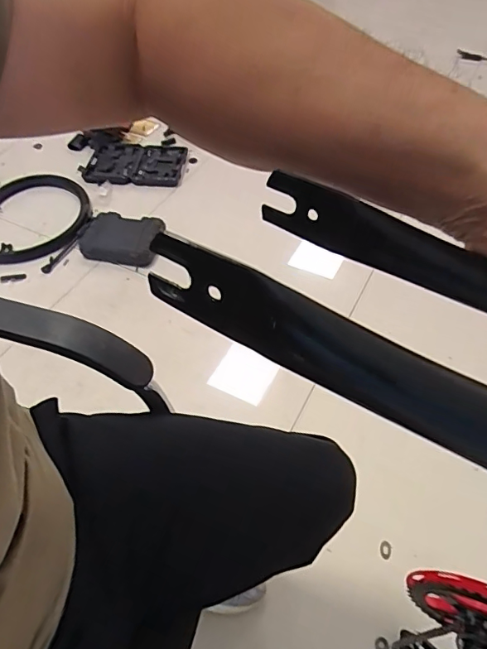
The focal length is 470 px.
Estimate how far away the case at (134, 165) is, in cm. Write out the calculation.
Endpoints: (81, 168), (184, 171)
True span ≈ 39.6 cm
Span in the image = √((184 - 81)² + (171 - 168)²) = 103 px
Depth = focal length · true span / span in the image = 470 · 39.6 / 103 = 180.7 cm
